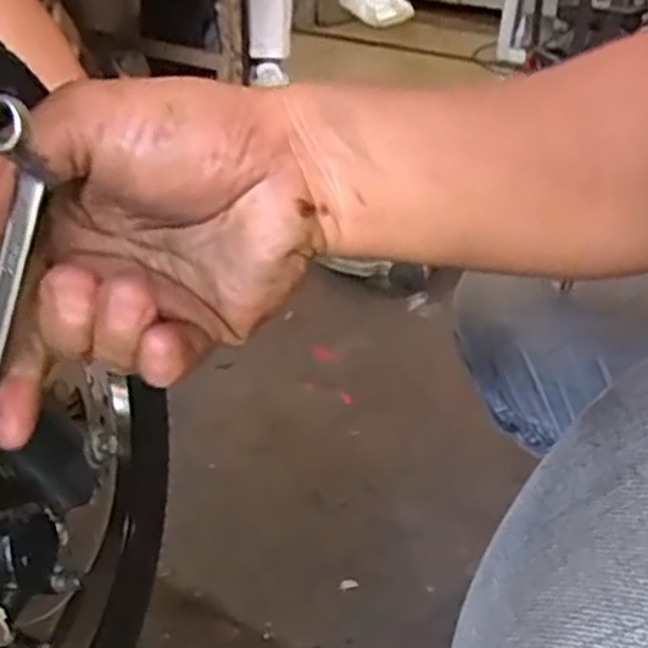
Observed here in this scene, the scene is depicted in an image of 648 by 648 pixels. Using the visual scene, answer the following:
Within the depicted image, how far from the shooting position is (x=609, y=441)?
0.496 feet

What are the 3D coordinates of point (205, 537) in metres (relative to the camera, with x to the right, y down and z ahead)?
(-0.120, 0.216, 0.786)

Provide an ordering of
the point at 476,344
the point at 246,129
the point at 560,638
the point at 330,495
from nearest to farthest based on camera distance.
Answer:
the point at 560,638 → the point at 246,129 → the point at 476,344 → the point at 330,495

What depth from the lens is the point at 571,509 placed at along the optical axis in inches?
5.85

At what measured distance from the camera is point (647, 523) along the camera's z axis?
132 mm

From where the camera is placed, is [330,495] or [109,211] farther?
[330,495]

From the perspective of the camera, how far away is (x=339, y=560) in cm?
78.1

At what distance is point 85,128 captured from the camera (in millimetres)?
268

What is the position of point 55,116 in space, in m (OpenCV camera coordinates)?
(-0.084, -0.063, 0.268)

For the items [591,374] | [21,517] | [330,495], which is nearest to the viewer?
[21,517]

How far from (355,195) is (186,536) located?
0.566 metres

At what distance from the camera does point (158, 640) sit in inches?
26.05

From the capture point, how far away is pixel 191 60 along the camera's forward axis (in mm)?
2375

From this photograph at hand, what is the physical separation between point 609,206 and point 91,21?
262.2 cm

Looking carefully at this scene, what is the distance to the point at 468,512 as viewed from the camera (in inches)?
32.40

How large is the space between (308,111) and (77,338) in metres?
0.116

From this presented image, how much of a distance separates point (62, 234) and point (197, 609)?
505mm

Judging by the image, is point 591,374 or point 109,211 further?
point 591,374

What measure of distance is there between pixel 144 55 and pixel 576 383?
6.996ft

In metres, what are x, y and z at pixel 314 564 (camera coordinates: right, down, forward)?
(-0.009, 0.242, 0.776)

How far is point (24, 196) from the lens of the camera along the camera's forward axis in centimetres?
26.1

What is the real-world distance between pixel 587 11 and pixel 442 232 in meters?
2.578
